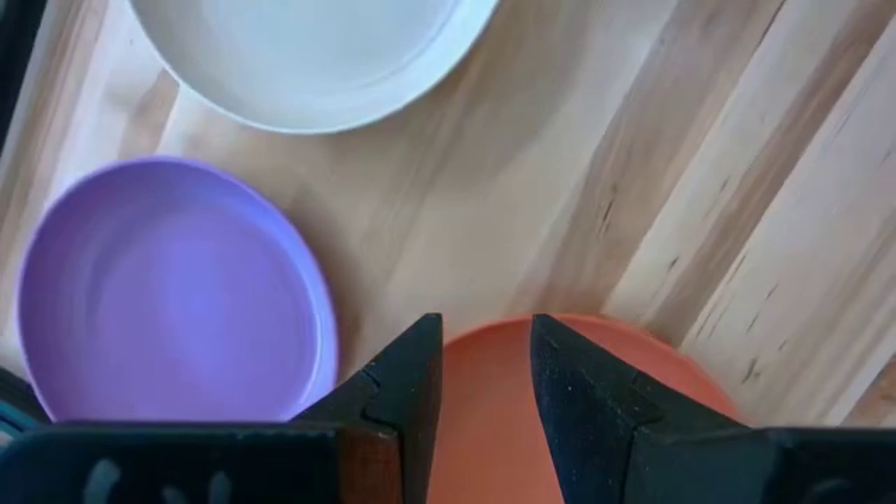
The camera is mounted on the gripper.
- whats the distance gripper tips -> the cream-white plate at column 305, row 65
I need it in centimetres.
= 20.1
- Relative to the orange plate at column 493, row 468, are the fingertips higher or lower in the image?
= higher
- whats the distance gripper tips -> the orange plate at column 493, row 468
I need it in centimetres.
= 17.8
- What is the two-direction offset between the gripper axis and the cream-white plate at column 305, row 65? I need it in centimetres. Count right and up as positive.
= [-8.9, 6.9]
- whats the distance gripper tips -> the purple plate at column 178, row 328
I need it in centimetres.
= 24.2
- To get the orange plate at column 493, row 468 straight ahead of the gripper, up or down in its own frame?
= down
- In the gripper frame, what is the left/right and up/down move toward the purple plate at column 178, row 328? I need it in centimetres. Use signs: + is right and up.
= [-17.6, -7.9]
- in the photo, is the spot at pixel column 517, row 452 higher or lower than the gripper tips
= lower
